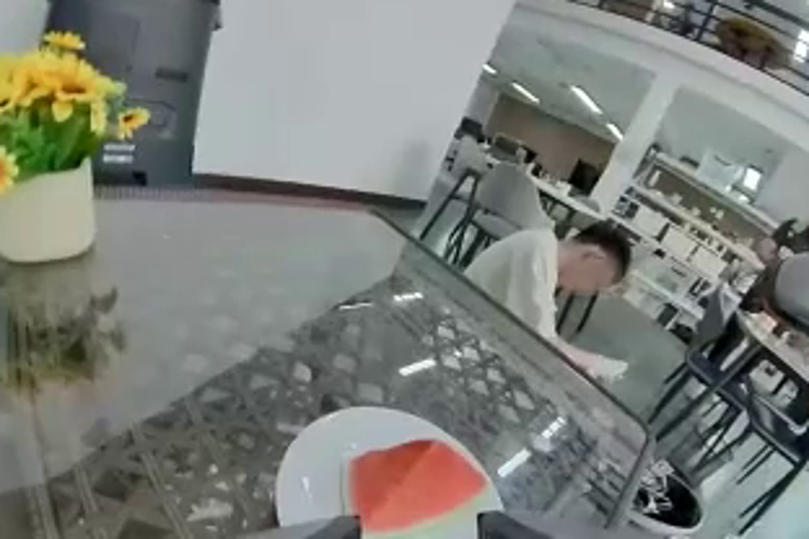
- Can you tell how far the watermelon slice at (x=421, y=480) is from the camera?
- 205 mm
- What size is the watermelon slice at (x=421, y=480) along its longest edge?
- 71 mm
